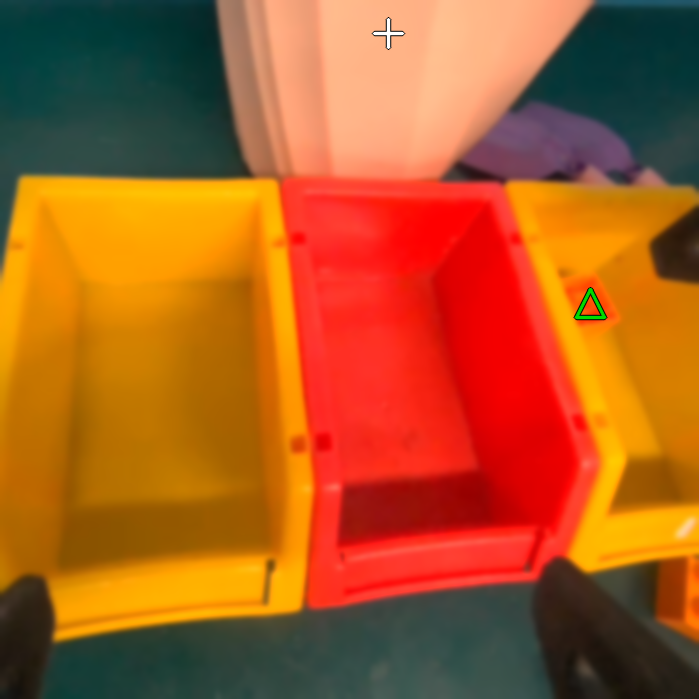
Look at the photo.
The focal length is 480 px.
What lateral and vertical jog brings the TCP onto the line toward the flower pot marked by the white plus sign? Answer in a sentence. Depth aside, aligning with the flower pot marked by the white plus sign needs a move of 43 mm to the right and 93 mm up.
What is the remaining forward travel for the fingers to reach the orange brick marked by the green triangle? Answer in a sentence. Moving straight along its axis, the tool tip reaches the level of the orange brick marked by the green triangle after 200 mm.
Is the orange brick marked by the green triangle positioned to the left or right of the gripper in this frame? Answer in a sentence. The side of the gripper that the orange brick marked by the green triangle is on is the right.
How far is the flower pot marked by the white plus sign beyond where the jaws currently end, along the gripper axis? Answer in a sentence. The flower pot marked by the white plus sign lies ahead of the gripper tips, along the gripper axis, by 151 mm.
